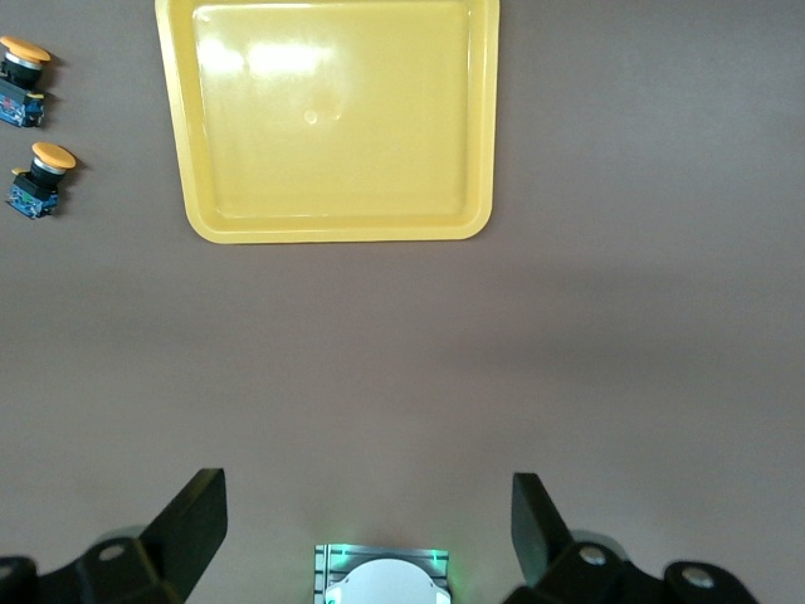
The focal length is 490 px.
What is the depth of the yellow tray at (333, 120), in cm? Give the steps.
Physical span ≈ 33.2 cm
Edges: (172, 121), (493, 121)
Span in the image = 493 - 172 = 321 px
Depth = focal length · physical span / span in the image = 490 · 33.2 / 321 = 50.7 cm
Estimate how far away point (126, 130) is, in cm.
52.9
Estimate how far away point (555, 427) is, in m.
0.648
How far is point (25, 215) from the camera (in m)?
0.557
